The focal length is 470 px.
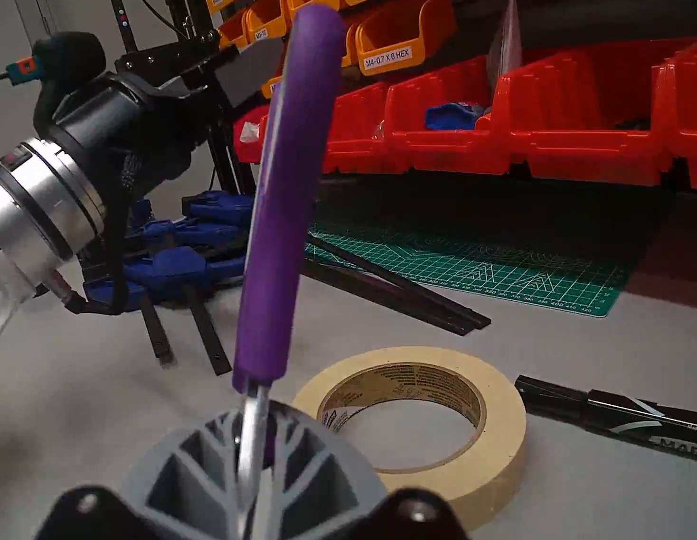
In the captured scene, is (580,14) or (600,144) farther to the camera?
(580,14)

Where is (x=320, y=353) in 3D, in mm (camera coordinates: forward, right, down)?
(334, -18, 60)

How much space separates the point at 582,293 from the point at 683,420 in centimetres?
15.4

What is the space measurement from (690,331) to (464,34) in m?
0.38

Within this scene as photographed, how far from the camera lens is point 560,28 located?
0.44 metres

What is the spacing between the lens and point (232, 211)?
573 millimetres

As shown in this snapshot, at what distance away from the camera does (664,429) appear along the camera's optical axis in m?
0.20

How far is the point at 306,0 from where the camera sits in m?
0.57

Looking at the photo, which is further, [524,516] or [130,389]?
[130,389]

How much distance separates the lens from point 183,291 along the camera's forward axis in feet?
1.42

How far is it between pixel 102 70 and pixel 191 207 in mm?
342

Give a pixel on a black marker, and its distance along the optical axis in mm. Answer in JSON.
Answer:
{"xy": [676, 431], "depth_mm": 199}

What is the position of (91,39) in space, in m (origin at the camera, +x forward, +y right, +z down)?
(0.250, -0.151, -0.143)

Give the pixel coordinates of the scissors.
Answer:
[282,212]

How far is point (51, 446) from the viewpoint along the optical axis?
27.4cm

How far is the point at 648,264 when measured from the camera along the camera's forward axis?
1.199ft

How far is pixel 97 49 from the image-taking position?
0.25 metres

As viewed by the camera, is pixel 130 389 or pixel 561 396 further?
pixel 130 389

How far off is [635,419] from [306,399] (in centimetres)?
15.7
